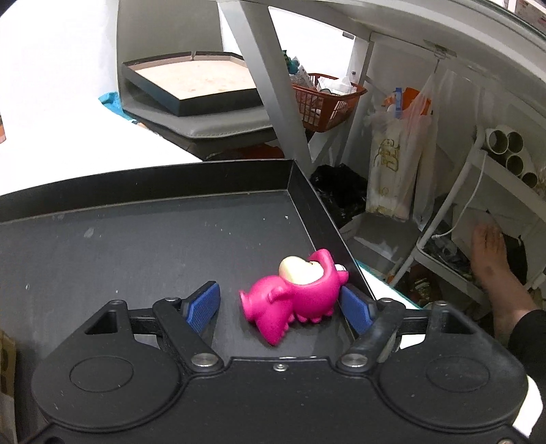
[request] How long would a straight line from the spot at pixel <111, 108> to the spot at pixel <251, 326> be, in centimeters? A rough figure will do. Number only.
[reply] 57
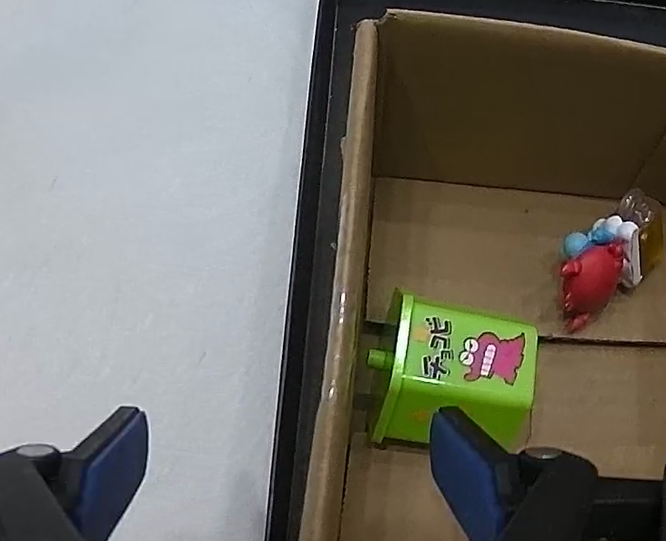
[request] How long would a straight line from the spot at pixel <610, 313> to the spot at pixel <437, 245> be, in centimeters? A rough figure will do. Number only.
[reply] 8
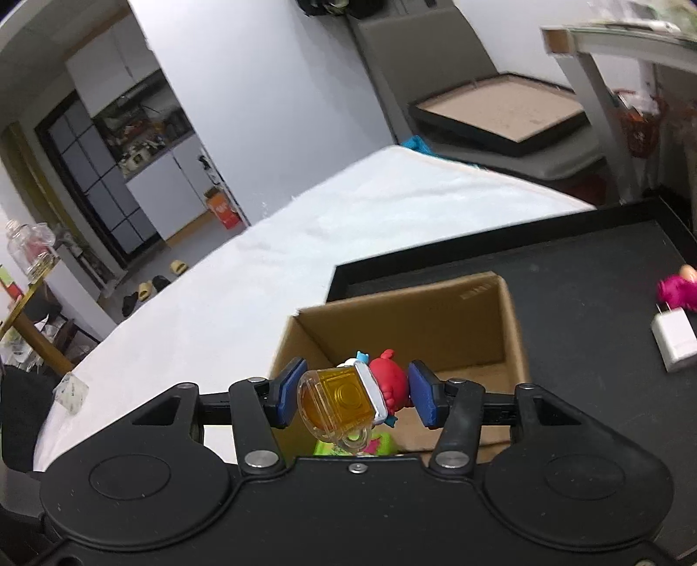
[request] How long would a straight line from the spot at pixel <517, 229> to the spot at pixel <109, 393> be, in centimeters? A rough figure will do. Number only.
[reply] 68
